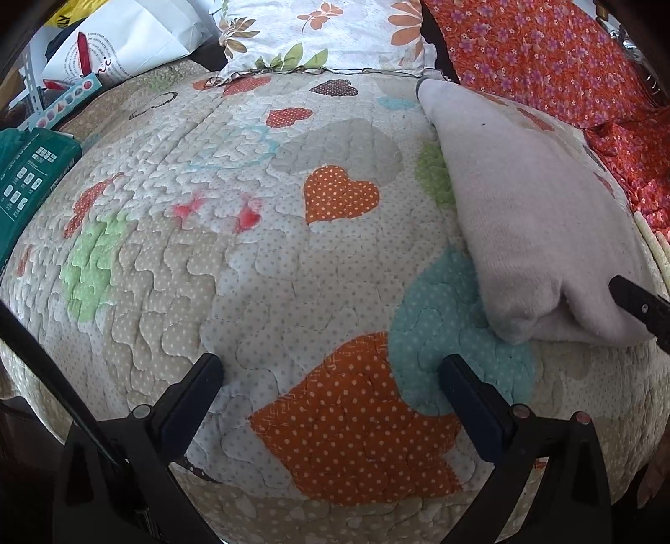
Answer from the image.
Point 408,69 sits 34.1 centimeters from the camera.
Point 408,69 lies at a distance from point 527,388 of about 51.1 centimeters.
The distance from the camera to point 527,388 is 9.6 centimeters.
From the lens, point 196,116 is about 26.8 centimeters away.
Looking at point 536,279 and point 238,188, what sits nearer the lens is point 536,279.
